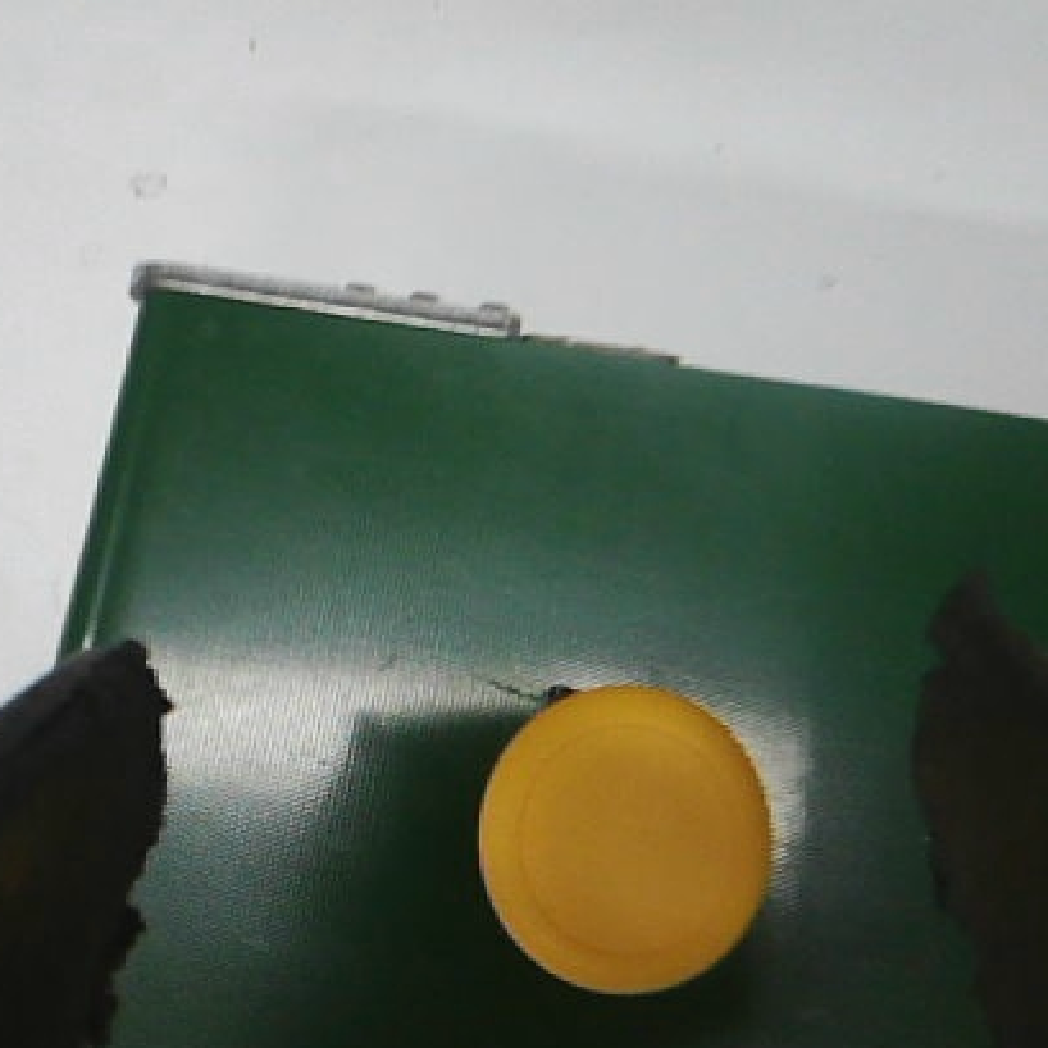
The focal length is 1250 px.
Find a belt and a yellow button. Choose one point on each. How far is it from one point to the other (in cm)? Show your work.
Belt: at (488, 518), depth: about 24.3 cm
Yellow button: at (626, 836), depth: about 15.7 cm
Difference across the image: about 4.0 cm
Depth difference = 24.3 - 15.7 = 8.6 cm
Straight-line distance = sqrt(difference across the image^2 + depth difference^2) = sqrt(4.0^2 + 8.6^2) = 9.5 cm
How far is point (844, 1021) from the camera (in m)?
0.22
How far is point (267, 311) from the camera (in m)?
0.25
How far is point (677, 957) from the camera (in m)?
0.15
